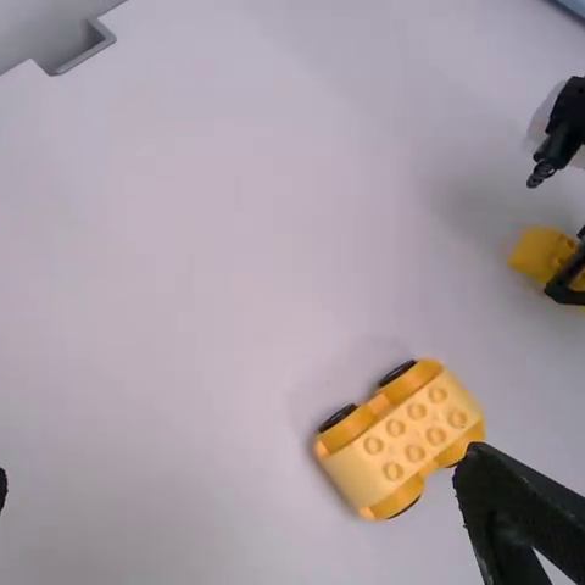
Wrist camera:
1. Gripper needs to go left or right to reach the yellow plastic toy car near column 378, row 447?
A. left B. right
B.
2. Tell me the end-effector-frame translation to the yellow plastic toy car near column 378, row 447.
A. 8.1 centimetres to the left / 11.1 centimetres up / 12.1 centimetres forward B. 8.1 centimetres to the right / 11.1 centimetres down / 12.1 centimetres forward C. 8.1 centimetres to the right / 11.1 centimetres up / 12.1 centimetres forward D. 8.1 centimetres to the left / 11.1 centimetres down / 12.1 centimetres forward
B.
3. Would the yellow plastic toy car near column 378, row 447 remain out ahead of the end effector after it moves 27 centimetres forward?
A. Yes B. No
B.
